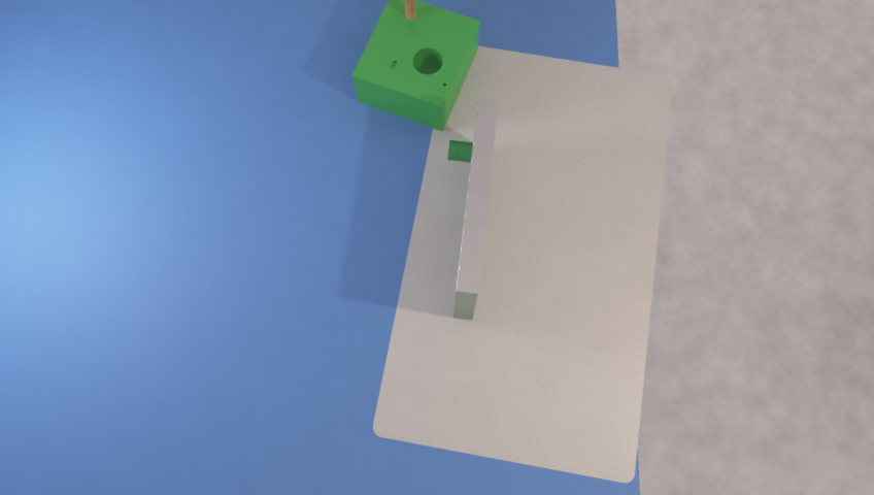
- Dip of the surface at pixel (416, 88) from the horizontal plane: 0 deg
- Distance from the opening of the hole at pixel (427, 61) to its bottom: 2.6 centimetres
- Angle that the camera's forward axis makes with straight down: 17 deg
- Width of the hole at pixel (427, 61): 3.5 centimetres
